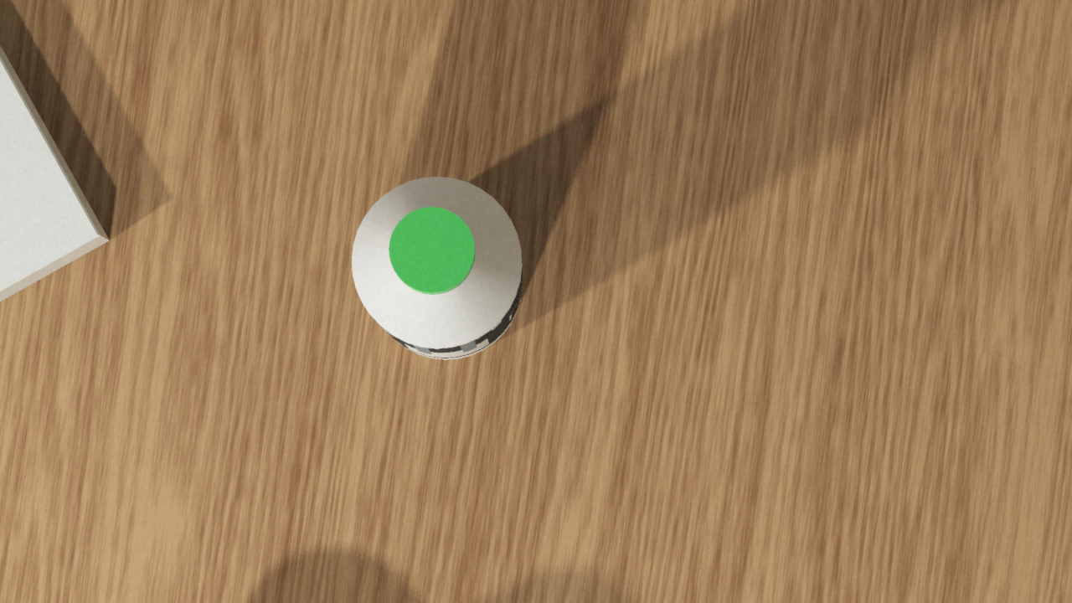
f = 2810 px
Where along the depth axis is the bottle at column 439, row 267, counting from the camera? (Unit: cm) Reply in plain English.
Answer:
Close to 98.2 cm.
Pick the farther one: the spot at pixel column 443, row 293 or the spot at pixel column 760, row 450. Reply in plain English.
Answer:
The spot at pixel column 760, row 450 is further away.
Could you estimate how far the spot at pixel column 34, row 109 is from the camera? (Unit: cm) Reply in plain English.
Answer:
Maybe 116.3 cm.
